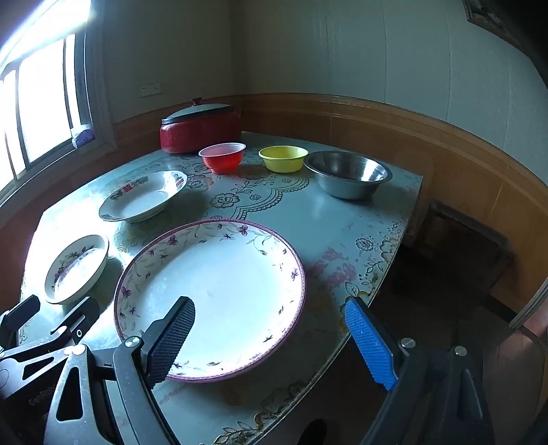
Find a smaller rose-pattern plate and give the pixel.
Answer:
[76, 269]

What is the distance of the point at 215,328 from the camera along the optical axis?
0.599 feet

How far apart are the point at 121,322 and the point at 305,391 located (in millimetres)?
181

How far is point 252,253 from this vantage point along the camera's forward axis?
25.8cm

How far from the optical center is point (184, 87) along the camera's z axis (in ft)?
3.90

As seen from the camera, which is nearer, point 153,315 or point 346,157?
point 153,315

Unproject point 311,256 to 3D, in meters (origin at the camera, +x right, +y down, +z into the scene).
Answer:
(0.054, 0.023, 0.265)

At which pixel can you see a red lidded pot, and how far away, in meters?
[198, 128], 0.614 meters

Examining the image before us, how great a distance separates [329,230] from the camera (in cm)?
30.5

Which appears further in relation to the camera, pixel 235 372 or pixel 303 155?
pixel 303 155

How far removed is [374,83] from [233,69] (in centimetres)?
121.6

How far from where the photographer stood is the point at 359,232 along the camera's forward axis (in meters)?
0.30

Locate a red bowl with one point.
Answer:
[223, 157]

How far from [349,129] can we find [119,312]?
4.740 feet

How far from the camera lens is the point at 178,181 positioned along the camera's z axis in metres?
0.39

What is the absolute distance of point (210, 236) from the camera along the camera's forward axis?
0.28 metres

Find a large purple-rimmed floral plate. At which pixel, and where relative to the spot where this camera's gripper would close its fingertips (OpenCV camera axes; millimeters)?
(212, 294), offset (-62, 23, 84)

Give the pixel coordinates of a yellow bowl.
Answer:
(284, 159)

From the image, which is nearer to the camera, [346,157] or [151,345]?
[151,345]

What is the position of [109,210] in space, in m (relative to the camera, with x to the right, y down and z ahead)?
(-0.324, -0.057, 0.331)

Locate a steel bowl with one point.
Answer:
[347, 174]

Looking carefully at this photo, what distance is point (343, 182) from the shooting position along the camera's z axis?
12.81 inches

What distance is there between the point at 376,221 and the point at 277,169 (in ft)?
0.82
